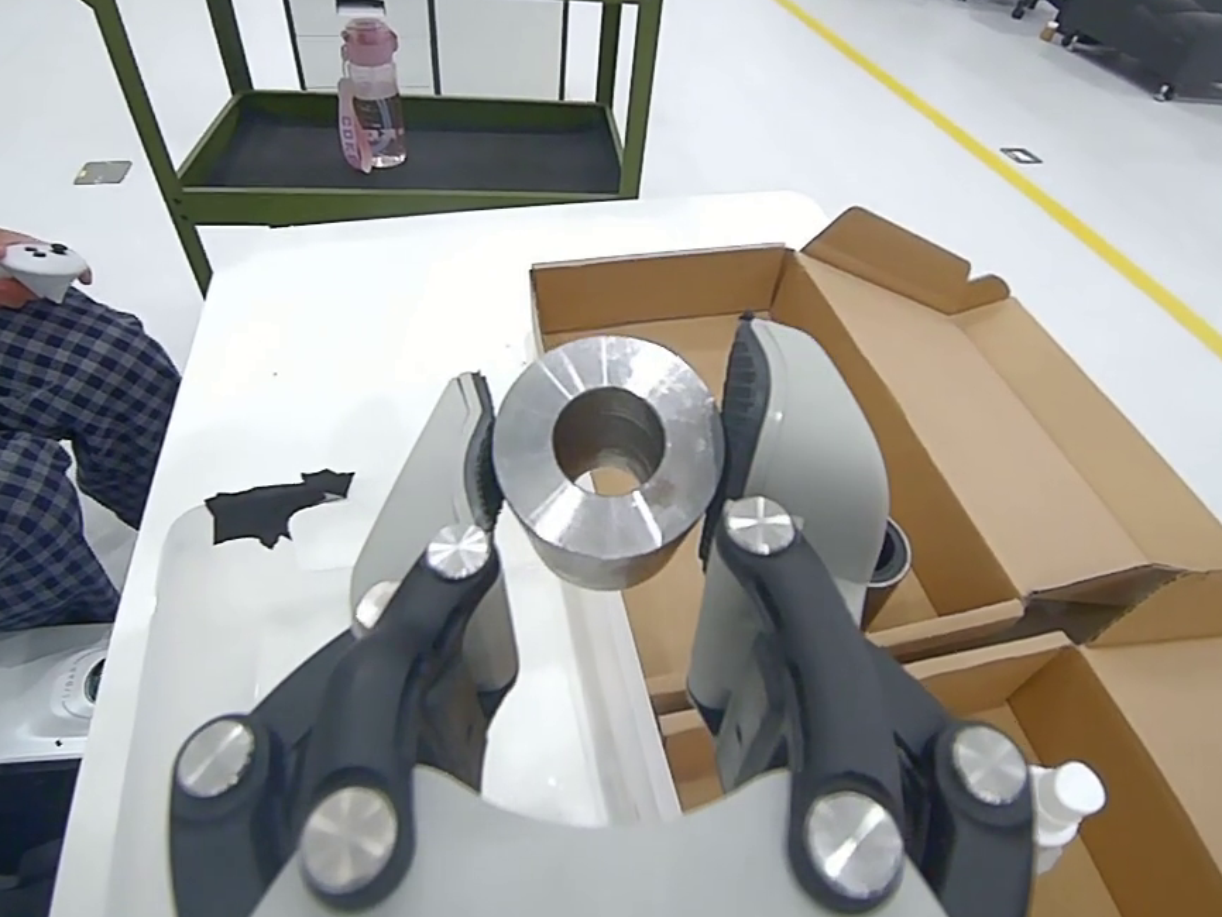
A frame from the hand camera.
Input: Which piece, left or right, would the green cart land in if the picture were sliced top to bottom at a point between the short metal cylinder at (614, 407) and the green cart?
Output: left
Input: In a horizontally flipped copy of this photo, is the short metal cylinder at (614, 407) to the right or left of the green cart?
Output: left
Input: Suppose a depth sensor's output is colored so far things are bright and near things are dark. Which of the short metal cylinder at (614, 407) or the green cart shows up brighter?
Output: the green cart
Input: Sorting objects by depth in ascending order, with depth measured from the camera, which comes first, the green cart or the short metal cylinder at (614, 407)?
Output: the short metal cylinder
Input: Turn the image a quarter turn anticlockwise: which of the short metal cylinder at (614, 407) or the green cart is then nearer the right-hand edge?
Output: the short metal cylinder
